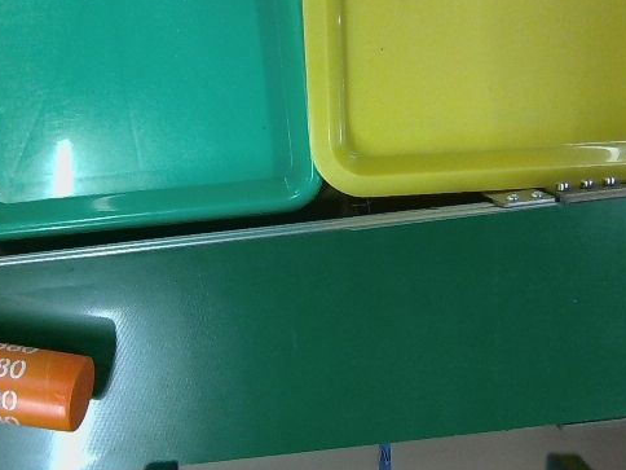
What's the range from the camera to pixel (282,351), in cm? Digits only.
37.9
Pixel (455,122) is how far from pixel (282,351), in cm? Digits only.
19.4
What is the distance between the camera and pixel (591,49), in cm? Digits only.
40.4
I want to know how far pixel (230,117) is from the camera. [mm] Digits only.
410
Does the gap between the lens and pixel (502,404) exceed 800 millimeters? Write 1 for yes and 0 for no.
0
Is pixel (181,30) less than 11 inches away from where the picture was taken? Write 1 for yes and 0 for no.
0
